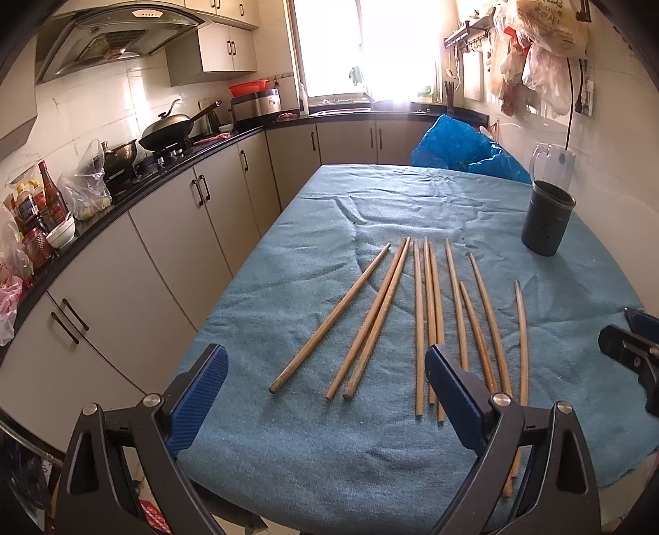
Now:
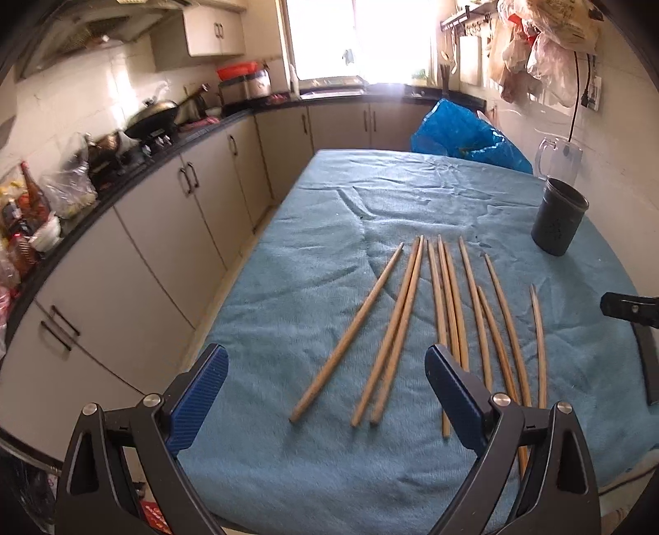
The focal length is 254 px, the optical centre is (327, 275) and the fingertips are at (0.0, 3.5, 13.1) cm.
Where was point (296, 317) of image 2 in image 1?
[285, 304]
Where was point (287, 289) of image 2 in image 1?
[280, 281]
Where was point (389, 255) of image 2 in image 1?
[375, 254]
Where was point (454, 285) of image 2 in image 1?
[436, 280]
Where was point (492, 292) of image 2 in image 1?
[475, 287]
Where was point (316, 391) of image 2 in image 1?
[297, 367]
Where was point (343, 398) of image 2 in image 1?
[321, 373]
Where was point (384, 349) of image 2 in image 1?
[362, 333]
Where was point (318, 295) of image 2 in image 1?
[307, 287]
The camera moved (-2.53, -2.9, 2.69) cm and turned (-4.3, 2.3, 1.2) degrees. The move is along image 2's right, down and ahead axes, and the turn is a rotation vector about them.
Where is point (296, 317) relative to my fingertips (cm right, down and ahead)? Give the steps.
Match in image 1: (285, 304)
Lens distortion: small
Without the rotation = (285, 304) rotated by (4.3, -2.3, -1.2) degrees = (275, 286)
Parallax in y = 286 - 317 = -31 px
Pixels from centre = 286 - 275 = 11 px
Depth = (focal length * move down - pixels from centre * move ahead) / parallax = (254 * (-2.9) - 11 * 2.69) / (-31) = (-736.6 - 29.59) / (-31) = -766.19 / (-31) = 24.7 cm
Right of the camera = (x - centre x) * depth / focal length = (296 - 327) * 24.7 / 254 = -3.0 cm
Down from the camera = (y - centre y) * depth / focal length = (317 - 275) * 24.7 / 254 = 4.1 cm
Offset = (right, down, depth) - fingertips = (-3.0, 4.1, 24.7) - (0.0, 3.5, 13.1) = (-3.0, 0.6, 11.6) cm
Is that point where the fingertips would close? no
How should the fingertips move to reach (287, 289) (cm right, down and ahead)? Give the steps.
Match in image 1: (280, 281)
Lens distortion: small
Without the rotation = (280, 281) rotated by (4.3, -2.3, -1.2) degrees = (269, 263)
Parallax in y = 263 - 289 = -26 px
Pixels from centre = 263 - 275 = -12 px
Depth = (focal length * move down - pixels from centre * move ahead) / parallax = (254 * (-2.9) - (-12) * 2.69) / (-26) = (-736.6 - (-32.28)) / (-26) = -704.32 / (-26) = 27.1 cm
Right of the camera = (x - centre x) * depth / focal length = (287 - 327) * 27.1 / 254 = -4.3 cm
Down from the camera = (y - centre y) * depth / focal length = (289 - 275) * 27.1 / 254 = 1.5 cm
Offset = (right, down, depth) - fingertips = (-4.3, 1.5, 27.1) - (0.0, 3.5, 13.1) = (-4.3, -2.0, 14.0) cm
Is that point where the fingertips would close? no
